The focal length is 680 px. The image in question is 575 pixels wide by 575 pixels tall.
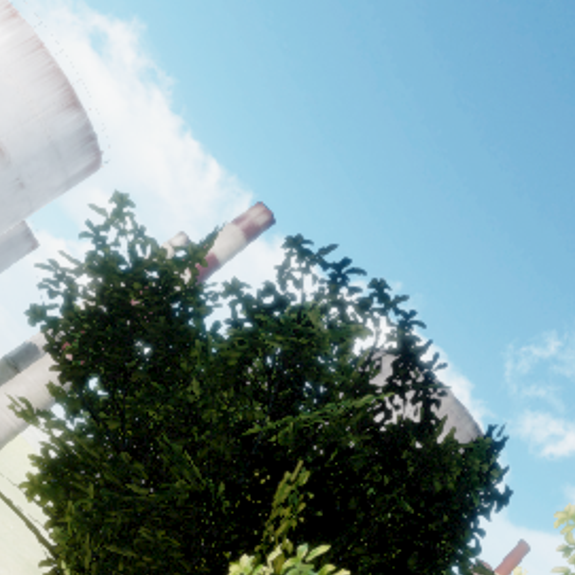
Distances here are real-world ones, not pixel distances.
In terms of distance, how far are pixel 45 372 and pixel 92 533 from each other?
62422mm

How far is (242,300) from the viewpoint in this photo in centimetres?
835

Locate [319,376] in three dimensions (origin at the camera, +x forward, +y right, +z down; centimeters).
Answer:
(774, 40, 109)

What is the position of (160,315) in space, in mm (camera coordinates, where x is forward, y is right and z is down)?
(9287, -1646, 474)

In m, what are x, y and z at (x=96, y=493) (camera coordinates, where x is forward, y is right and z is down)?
(9.03, -2.54, 2.85)

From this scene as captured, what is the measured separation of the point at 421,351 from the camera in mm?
9269

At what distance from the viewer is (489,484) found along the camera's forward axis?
877 centimetres

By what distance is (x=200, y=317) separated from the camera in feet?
33.6

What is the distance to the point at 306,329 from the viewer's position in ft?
22.7

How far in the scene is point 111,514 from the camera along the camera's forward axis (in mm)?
8211

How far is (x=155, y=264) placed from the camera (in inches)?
392

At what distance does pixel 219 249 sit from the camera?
75948 mm

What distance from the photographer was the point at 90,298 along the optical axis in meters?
8.33
